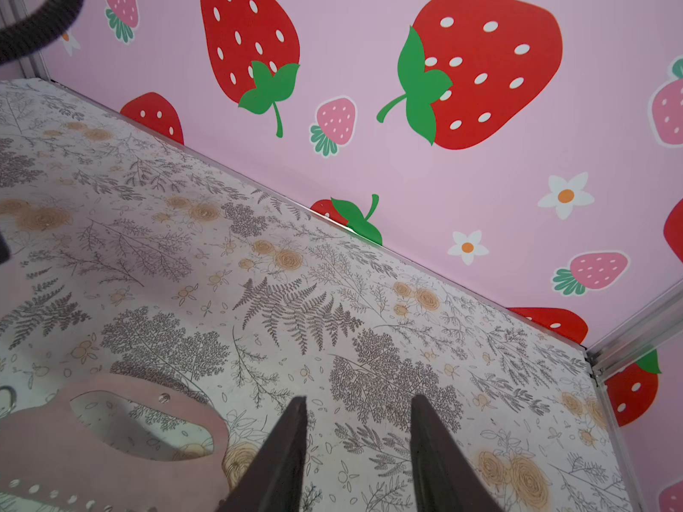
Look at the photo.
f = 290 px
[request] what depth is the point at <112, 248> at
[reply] 14.3 inches.
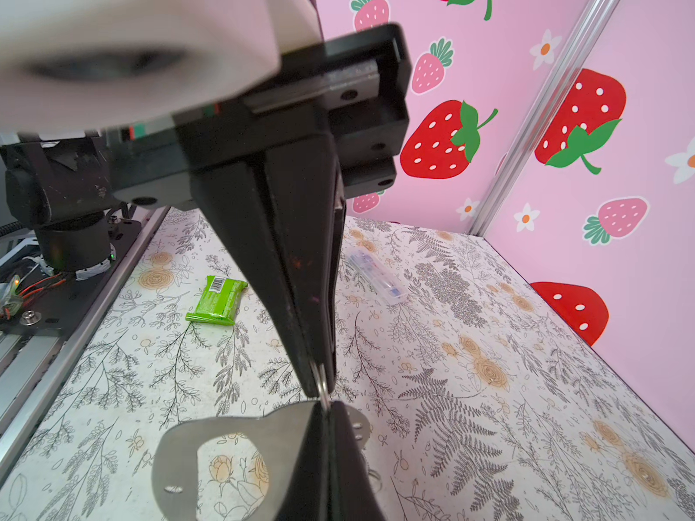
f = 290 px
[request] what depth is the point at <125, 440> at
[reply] 8.9 inches.
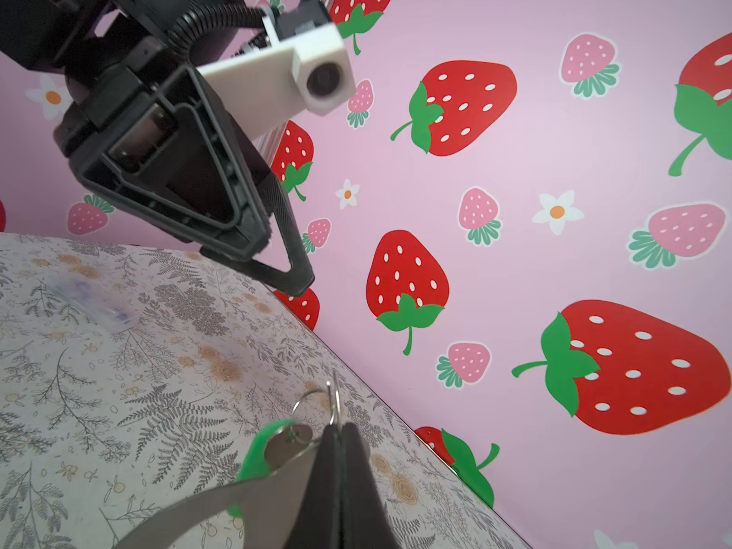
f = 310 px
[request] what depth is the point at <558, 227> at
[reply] 19.5 inches.
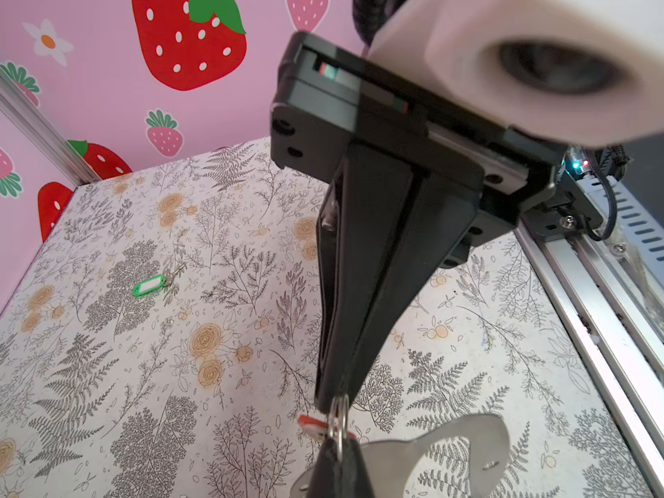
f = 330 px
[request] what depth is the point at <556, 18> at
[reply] 1.7 inches.
